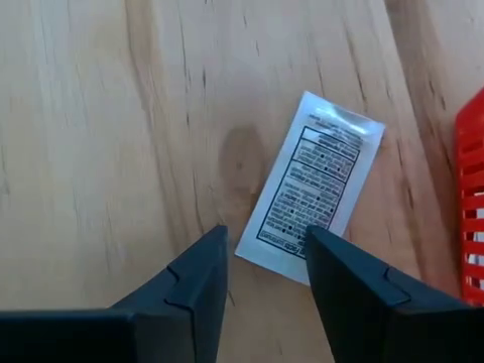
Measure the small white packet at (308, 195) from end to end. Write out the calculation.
Physical size ~ 6.7 cm
Opposite edges: (276, 271), (346, 110)
Size in the image = sqrt((346 - 276)**2 + (271 - 110)**2) = 176 px
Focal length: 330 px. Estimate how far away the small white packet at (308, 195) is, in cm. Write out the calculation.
Distance = focal length * physical size / size in the image = 330 * 6.7 / 176 = 12.6 cm
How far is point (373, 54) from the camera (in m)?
0.129
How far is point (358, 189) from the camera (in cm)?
12.4
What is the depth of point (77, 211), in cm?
12.4
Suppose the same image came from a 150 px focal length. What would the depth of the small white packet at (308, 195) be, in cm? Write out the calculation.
Distance = focal length * physical size / size in the image = 150 * 6.7 / 176 = 5.7 cm
